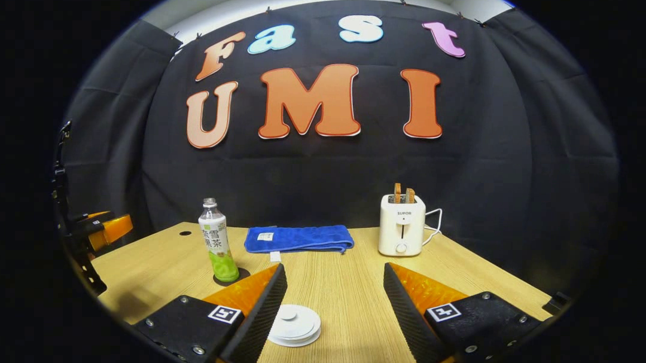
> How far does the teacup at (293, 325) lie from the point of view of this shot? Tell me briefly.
Close to 0.186 metres.
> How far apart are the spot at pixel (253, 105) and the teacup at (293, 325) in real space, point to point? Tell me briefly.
0.807 metres
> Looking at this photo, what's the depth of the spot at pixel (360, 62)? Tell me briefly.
Roughly 0.669 metres.
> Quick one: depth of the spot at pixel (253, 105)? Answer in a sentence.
The spot at pixel (253, 105) sits about 0.700 metres away.
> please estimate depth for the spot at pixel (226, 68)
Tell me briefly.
Depth: 0.686 metres.
